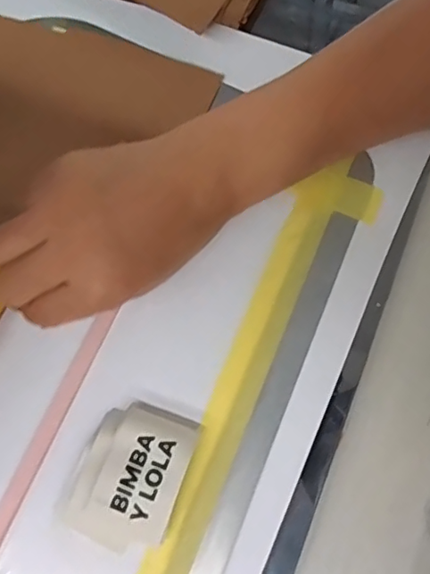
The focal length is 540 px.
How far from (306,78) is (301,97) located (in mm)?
10

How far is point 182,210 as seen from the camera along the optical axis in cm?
27.2

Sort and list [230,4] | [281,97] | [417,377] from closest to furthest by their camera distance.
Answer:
[281,97], [417,377], [230,4]

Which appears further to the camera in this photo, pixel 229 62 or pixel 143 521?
pixel 229 62

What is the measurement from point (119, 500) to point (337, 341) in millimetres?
140

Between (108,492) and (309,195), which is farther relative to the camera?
(309,195)

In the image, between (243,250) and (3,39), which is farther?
(3,39)

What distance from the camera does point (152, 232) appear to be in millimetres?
265

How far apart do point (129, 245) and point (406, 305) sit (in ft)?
0.563

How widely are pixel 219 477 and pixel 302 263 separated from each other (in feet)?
0.411

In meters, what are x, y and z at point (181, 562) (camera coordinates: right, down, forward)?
(-0.016, 0.138, 0.298)

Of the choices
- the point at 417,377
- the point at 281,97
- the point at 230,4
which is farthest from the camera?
the point at 230,4

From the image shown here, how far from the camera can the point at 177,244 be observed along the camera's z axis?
0.273 m

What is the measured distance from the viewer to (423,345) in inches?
12.62

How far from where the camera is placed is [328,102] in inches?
10.88

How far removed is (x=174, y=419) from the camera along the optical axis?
0.308 metres

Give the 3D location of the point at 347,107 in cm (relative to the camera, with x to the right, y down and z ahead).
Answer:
(7.1, -9.6, 27.8)

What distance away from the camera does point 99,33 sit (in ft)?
1.218

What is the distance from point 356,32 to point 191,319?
0.185 meters

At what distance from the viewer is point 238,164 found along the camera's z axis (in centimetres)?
27.8

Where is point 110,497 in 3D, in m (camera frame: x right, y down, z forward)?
(-0.052, 0.104, 0.293)

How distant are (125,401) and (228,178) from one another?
137 mm

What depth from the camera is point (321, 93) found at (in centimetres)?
27.4
